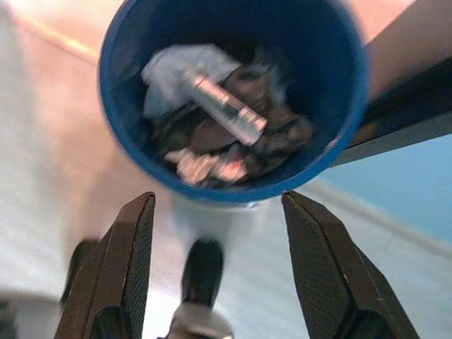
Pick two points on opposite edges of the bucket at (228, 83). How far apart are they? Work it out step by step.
Actual span ≈ 28.4 cm
Edge pixels: (100, 83), (365, 83)
Apparent span = 365 - 100 = 265 px
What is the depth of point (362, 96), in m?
0.351
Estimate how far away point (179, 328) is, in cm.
29.9
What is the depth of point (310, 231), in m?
0.088
